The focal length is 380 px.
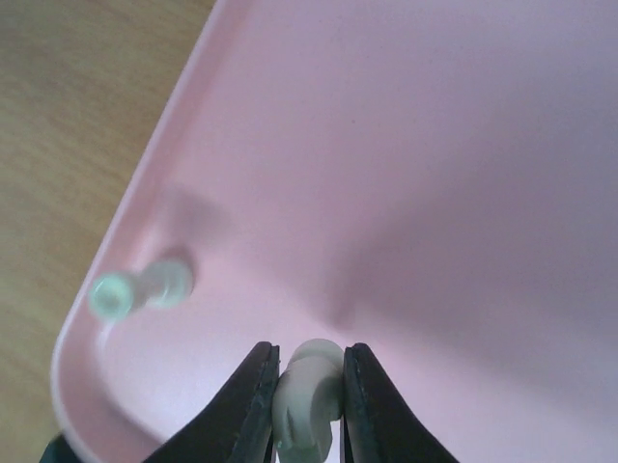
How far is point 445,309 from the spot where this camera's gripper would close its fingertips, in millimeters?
45

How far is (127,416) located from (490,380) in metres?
0.123

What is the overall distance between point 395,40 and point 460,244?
0.213 ft

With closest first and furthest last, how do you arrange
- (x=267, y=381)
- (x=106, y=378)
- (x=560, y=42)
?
1. (x=267, y=381)
2. (x=560, y=42)
3. (x=106, y=378)

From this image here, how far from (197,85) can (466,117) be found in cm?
8.4

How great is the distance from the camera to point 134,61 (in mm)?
134

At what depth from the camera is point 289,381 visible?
3.16 inches

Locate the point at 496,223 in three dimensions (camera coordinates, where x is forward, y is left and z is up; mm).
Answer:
(111, -55, 2)

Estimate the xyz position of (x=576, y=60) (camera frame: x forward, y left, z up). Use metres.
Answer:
(0.106, -0.076, 0.048)

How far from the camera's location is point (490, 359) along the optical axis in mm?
112

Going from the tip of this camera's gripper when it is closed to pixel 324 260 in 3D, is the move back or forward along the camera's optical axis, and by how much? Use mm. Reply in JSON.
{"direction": "forward", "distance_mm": 25}

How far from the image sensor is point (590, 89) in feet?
0.346

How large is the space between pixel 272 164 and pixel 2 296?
120 millimetres

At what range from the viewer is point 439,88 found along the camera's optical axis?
0.113 m

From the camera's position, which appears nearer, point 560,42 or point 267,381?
point 267,381

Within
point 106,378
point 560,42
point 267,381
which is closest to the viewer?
point 267,381

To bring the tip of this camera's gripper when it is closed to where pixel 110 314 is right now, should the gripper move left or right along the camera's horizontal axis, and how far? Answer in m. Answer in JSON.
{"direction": "left", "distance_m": 0.054}

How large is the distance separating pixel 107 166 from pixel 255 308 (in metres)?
0.075

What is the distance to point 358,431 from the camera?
0.063 m

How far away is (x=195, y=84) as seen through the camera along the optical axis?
0.120m

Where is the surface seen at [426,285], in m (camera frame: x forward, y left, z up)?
(0.115, -0.035, -0.017)

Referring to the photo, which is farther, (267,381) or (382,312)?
(382,312)

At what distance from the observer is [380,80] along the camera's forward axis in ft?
0.380

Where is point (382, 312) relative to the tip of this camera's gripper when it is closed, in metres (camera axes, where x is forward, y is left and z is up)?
(0.022, -0.022, 0.009)

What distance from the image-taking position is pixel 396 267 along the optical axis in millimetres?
116

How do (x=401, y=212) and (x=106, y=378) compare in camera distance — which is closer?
(x=401, y=212)

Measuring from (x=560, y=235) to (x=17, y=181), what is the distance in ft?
0.619
